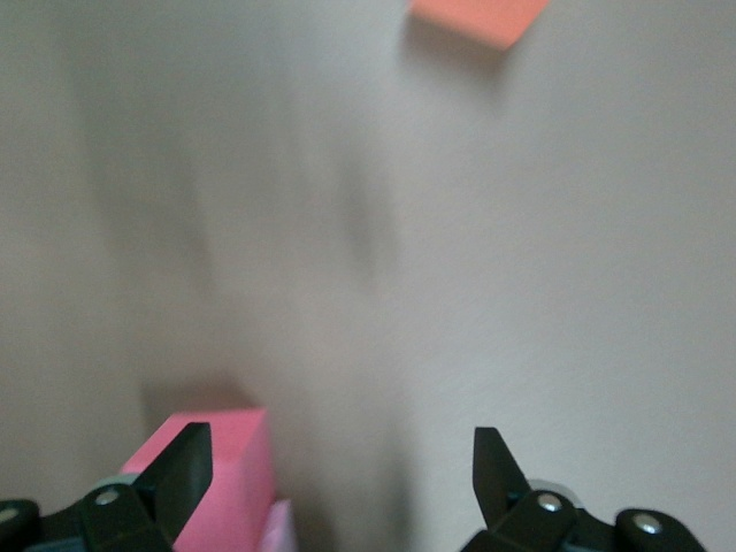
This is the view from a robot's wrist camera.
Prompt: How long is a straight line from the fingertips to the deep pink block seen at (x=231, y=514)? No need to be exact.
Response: 3 inches.

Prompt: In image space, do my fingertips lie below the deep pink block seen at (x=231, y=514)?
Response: No.

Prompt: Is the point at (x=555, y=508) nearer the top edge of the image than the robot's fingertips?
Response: No.

